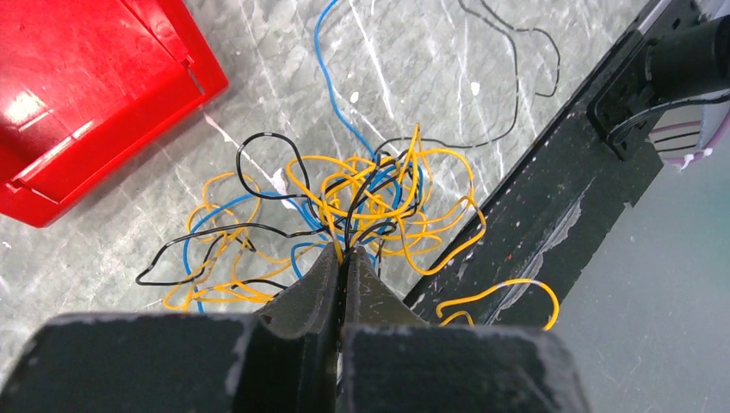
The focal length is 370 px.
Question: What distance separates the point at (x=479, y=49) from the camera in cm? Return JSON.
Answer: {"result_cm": 31}

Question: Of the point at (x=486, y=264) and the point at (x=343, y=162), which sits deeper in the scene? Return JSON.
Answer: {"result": "point at (x=486, y=264)"}

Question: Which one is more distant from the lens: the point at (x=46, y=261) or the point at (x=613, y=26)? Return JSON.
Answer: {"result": "point at (x=613, y=26)"}

